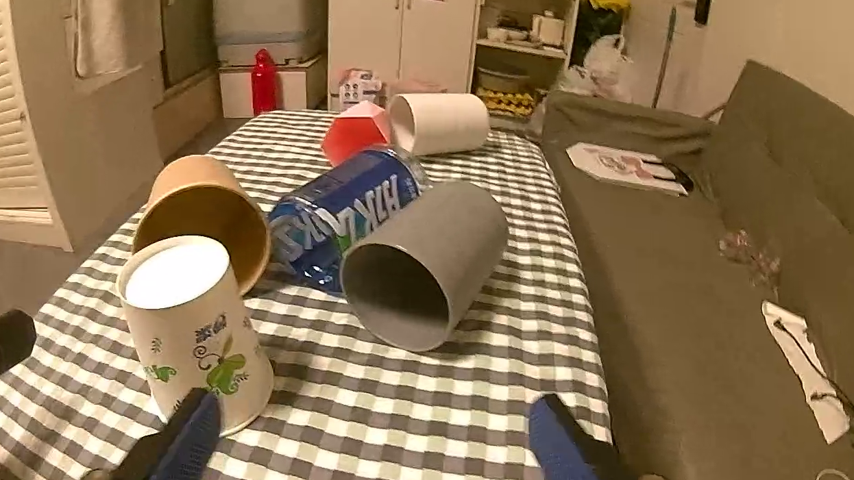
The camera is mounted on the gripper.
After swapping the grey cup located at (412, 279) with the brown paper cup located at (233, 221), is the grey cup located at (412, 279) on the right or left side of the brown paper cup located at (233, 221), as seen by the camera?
left
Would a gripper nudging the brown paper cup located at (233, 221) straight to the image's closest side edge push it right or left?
left
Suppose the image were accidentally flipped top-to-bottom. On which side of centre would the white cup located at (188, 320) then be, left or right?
left
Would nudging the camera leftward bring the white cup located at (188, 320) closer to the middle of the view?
yes
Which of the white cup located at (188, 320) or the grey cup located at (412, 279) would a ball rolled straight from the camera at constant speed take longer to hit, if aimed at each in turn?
the grey cup
